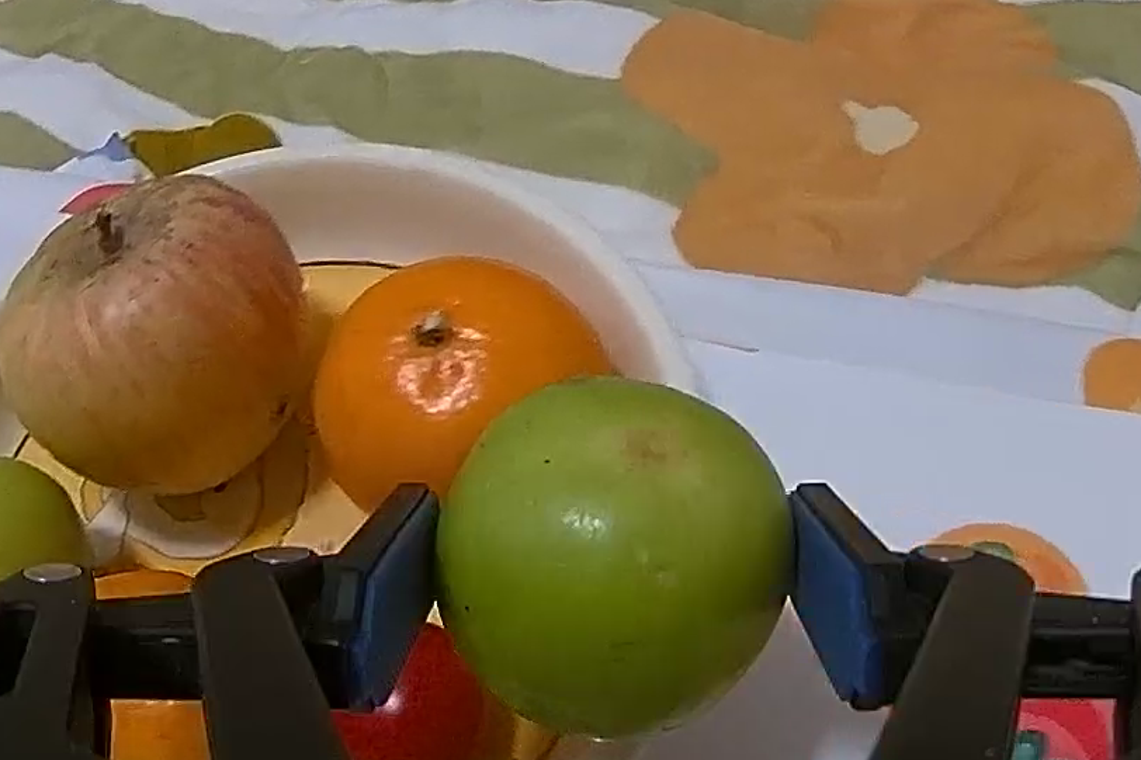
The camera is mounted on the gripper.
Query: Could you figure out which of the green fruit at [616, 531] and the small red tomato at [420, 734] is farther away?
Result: the small red tomato
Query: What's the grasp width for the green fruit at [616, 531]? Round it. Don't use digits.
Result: four centimetres
